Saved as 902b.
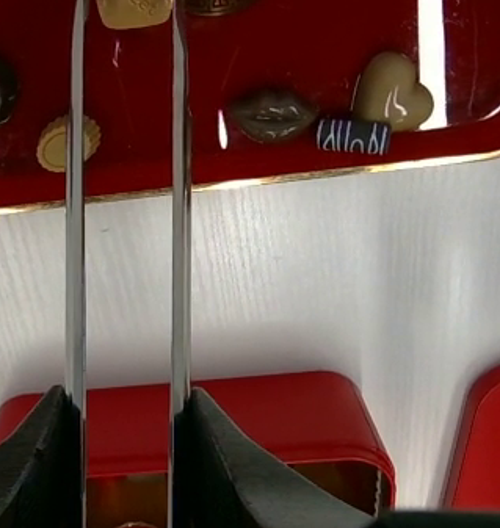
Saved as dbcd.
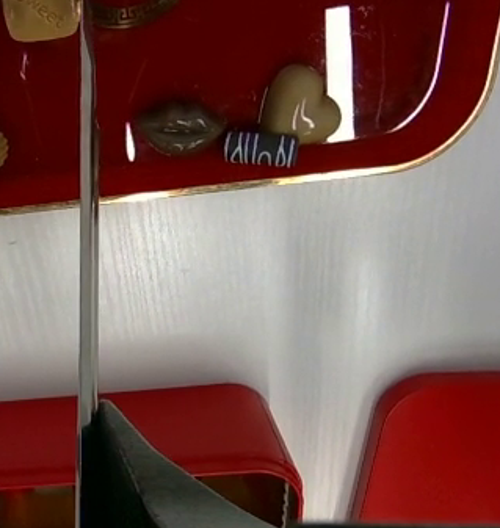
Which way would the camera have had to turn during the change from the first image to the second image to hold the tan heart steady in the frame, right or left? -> left
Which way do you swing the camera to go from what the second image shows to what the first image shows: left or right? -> left
